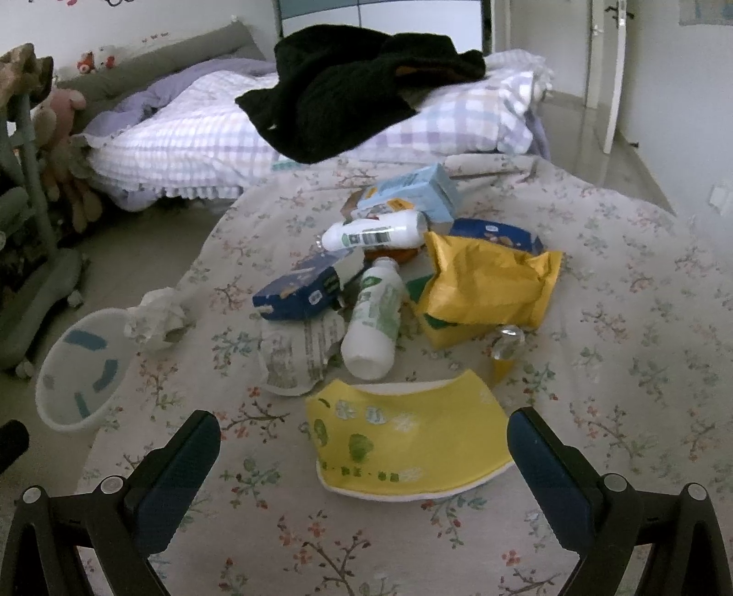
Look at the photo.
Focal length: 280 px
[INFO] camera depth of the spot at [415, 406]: 0.18 m
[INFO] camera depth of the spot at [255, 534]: 0.16 m
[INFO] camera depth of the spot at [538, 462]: 0.07 m
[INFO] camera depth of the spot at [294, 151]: 0.49 m
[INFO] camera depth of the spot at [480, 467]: 0.16 m
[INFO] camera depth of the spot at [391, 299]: 0.27 m
